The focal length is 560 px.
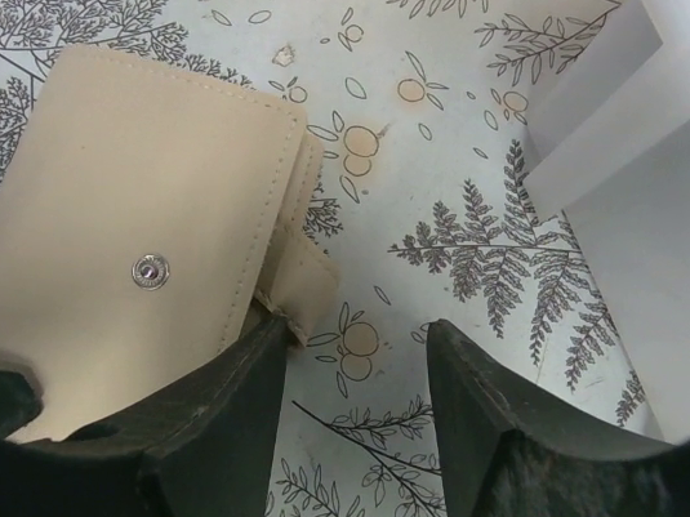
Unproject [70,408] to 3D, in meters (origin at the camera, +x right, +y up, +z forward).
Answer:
(-0.065, -0.036, 0.133)

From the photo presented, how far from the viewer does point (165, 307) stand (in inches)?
5.38

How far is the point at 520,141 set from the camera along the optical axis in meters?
0.17

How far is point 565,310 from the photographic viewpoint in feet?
0.53

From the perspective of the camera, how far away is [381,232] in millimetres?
164

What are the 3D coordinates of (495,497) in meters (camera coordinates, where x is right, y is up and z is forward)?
(0.021, -0.033, 0.075)

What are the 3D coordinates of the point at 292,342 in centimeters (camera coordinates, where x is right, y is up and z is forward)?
(-1.4, -2.3, 15.4)

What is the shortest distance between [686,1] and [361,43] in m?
0.10

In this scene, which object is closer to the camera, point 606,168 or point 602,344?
point 606,168

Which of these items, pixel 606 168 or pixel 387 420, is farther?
pixel 387 420

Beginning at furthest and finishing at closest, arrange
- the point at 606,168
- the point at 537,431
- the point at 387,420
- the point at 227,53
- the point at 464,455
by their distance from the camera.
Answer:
the point at 227,53 → the point at 387,420 → the point at 606,168 → the point at 464,455 → the point at 537,431

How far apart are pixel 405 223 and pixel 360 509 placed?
80 mm

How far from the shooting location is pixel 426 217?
0.17 metres

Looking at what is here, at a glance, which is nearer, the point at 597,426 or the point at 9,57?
the point at 597,426

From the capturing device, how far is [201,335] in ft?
0.45

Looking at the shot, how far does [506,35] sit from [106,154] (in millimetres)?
129

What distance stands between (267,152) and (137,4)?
2.98 inches

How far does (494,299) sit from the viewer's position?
0.531 ft

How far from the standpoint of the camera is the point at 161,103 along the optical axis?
14.5cm

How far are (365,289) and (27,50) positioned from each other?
0.408ft

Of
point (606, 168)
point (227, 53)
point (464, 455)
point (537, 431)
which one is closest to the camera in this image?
point (537, 431)

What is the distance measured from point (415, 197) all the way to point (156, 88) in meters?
0.08

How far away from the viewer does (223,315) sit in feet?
0.45
